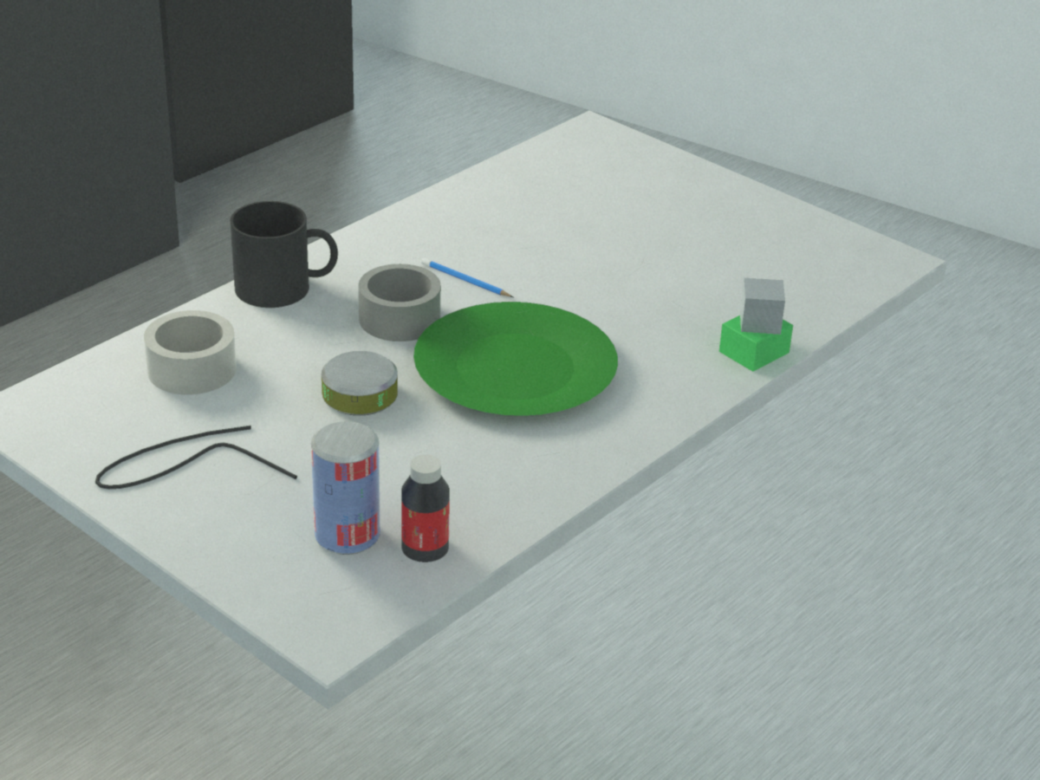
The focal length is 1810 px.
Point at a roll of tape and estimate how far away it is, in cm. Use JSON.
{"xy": [190, 366], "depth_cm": 200.3}
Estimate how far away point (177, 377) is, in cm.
201.2
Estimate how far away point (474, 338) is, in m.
2.129
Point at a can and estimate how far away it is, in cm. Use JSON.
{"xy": [360, 383], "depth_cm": 199.3}
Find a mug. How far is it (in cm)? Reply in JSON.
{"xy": [274, 254], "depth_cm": 213.7}
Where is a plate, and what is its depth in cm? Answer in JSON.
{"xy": [516, 358], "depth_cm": 210.0}
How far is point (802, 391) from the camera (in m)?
3.723
